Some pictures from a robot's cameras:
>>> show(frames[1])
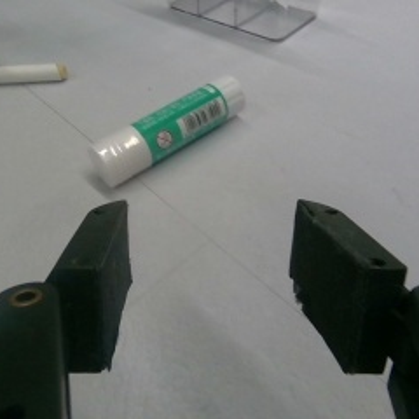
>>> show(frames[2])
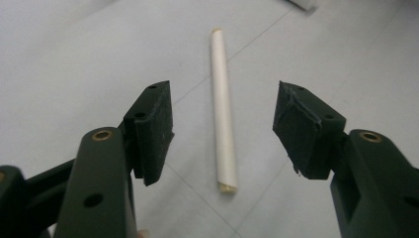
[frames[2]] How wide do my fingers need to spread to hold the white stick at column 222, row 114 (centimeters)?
About 1.2 cm
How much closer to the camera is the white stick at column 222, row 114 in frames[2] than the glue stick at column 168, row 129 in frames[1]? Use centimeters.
4.3 cm
